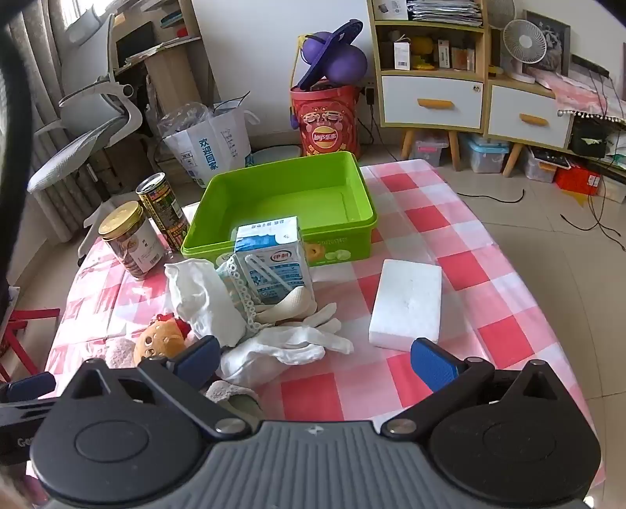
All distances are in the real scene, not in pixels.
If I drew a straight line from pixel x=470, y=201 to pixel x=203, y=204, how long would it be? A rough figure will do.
Estimated: 35 inches.
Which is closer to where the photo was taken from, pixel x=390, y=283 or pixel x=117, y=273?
The closer one is pixel x=390, y=283.
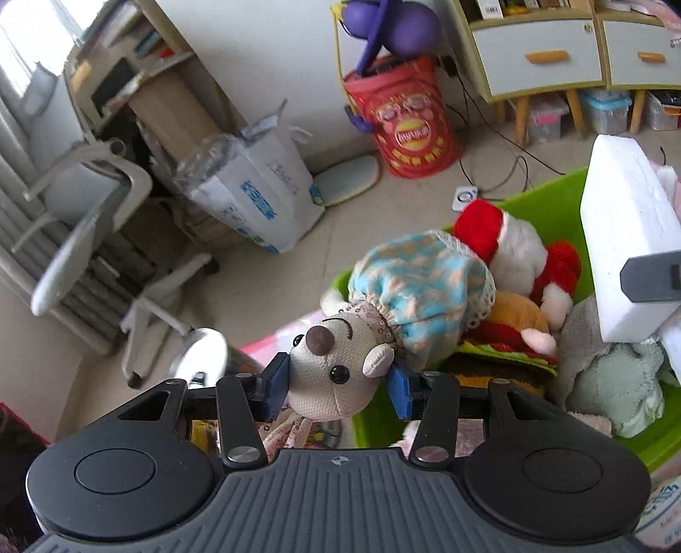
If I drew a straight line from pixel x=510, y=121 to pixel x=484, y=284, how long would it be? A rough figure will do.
Estimated: 39 inches.
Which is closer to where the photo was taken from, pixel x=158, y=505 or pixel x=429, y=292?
The closer one is pixel x=158, y=505.
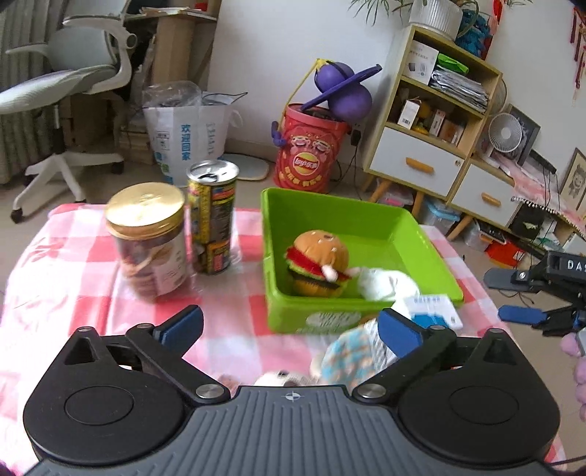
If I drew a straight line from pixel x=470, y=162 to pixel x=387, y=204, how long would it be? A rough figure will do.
Estimated: 16 inches.
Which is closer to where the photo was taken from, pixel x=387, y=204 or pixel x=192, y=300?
The closer one is pixel x=192, y=300.
